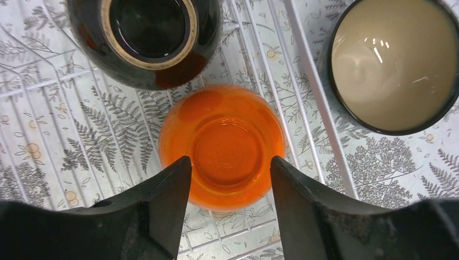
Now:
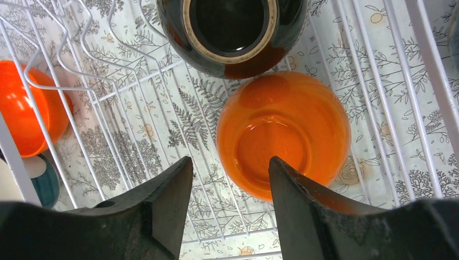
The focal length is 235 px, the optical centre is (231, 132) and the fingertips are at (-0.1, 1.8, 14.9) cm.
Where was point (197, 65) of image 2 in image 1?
[111, 71]
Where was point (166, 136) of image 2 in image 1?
[60, 157]
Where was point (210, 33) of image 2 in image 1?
[131, 37]
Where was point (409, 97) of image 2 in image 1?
[299, 117]
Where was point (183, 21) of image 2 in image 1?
[101, 20]
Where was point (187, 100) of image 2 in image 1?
[91, 115]
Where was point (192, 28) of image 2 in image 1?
[112, 30]
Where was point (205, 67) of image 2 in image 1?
[121, 74]
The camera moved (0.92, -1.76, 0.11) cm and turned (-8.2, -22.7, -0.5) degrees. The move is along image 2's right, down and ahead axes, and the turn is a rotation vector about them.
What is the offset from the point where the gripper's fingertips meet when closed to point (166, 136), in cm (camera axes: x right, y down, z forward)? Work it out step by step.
Match in image 1: (60, 157)
Lens distortion: small
Without the rotation = (60, 157) rotated by (8.2, 22.7, 0.5) degrees = (176, 121)
Parallax in y = 121 − 136 = -15 px
Pixels from centre = 121 − 132 = -11 px
Depth = (focal length × move down − pixels from centre × move ahead) / parallax = (235 × (-1.76) − (-11) × 0.11) / (-15) = (-413.6 − (-1.21)) / (-15) = -412.39 / (-15) = 27.5 cm
Right of the camera = (x − centre x) × depth / focal length = (166 − 231) × 27.5 / 235 = -7.6 cm
Down from the camera = (y − centre y) × depth / focal length = (136 − 132) × 27.5 / 235 = 0.5 cm
Offset = (right, down, depth) − fingertips = (-7.6, 0.5, 27.5) − (-0.1, 1.8, 14.9) = (-7.5, -1.3, 12.6) cm
If I closed now, would that point be between the fingertips? no
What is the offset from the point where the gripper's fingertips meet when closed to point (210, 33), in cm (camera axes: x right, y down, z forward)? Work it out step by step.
Match in image 1: (131, 37)
Lens distortion: small
Without the rotation = (131, 37) rotated by (8.2, 22.7, 0.5) degrees = (227, 5)
Parallax in y = 5 − 33 = -28 px
Pixels from centre = 5 − 132 = -127 px
Depth = (focal length × move down − pixels from centre × move ahead) / parallax = (235 × (-1.76) − (-127) × 0.11) / (-28) = (-413.6 − (-13.97)) / (-28) = -399.63 / (-28) = 14.3 cm
Right of the camera = (x − centre x) × depth / focal length = (210 − 231) × 14.3 / 235 = -1.3 cm
Down from the camera = (y − centre y) × depth / focal length = (33 − 132) × 14.3 / 235 = -6.0 cm
Offset = (right, down, depth) − fingertips = (-1.3, -6.0, 14.3) − (-0.1, 1.8, 14.9) = (-1.2, -7.8, -0.6) cm
If I closed now, would that point be between the fingertips? no
